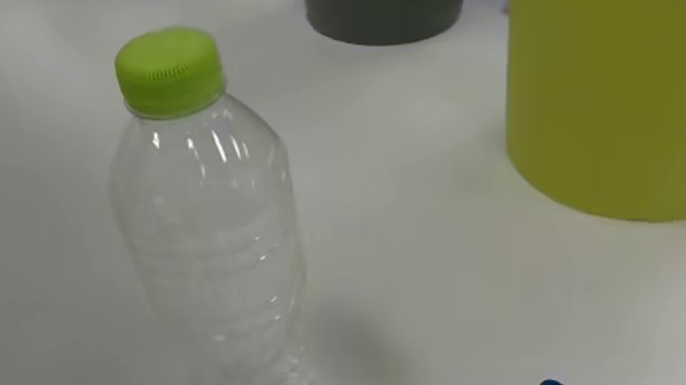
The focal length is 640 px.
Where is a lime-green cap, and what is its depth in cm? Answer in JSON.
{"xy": [169, 69], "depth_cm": 18.1}
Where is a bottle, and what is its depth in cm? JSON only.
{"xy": [217, 251], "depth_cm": 21.1}
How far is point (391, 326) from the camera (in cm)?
36.0
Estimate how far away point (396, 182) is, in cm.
45.0
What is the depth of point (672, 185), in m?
0.370
